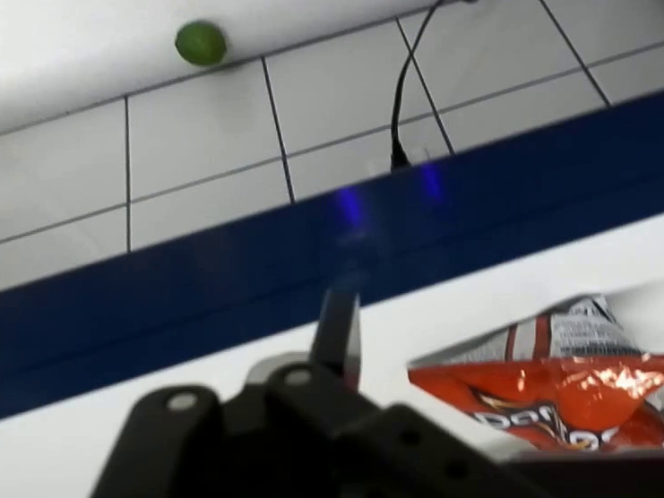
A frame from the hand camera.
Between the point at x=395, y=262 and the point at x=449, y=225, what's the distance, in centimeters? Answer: 3.3
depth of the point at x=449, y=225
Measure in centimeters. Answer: 32.0
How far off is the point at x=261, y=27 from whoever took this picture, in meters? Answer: 0.913
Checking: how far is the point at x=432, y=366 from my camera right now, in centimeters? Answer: 37.1
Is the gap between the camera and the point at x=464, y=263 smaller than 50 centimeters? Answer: yep
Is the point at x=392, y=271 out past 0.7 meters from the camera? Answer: nope
